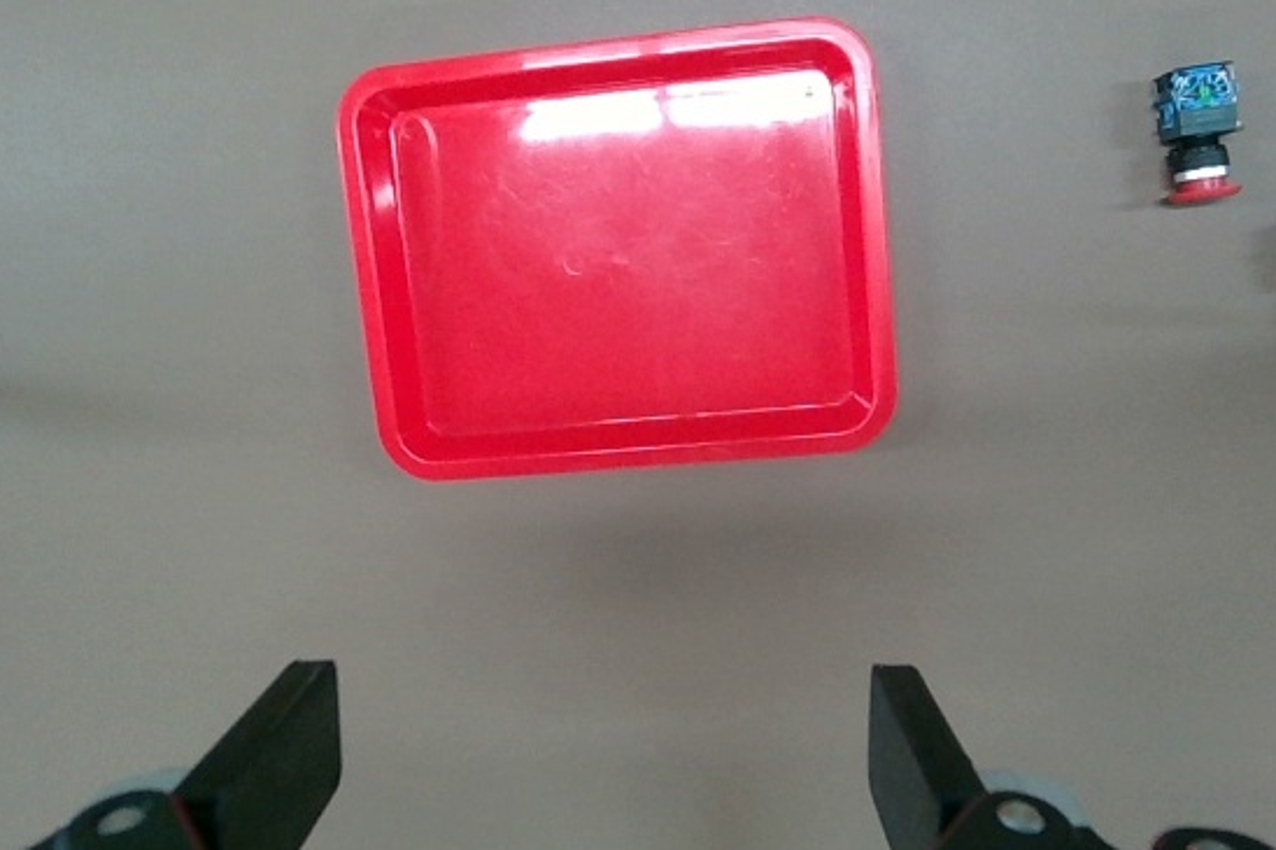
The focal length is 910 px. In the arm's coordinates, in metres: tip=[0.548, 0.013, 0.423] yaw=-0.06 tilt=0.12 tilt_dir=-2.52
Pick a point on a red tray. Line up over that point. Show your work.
Red tray: pixel (611, 275)
Spot straight below the gripper: (709, 331)
Gap right in the image ≈ -0.064 m
Gap up in the image ≈ 0.036 m
Image right, in the arm's axes = (cos(yaw), sin(yaw)) = (cos(-0.06), sin(-0.06)) = (0.998, -0.060)
Image up, in the arm's axes = (-sin(yaw), cos(yaw)) = (0.060, 0.998)
Move = gap right × image right + gap up × image up = -0.064 × (0.998, -0.060) + 0.036 × (0.060, 0.998) = (-0.062, 0.040) m
New position = tip + move = (0.548, 0.013) + (-0.062, 0.040) = (0.486, 0.053) m
Distance to move = √((-0.062)² + 0.040²) = 0.074 m
Lined up already (within 0.02 m)? 0.074 ≥ 0.02, so no
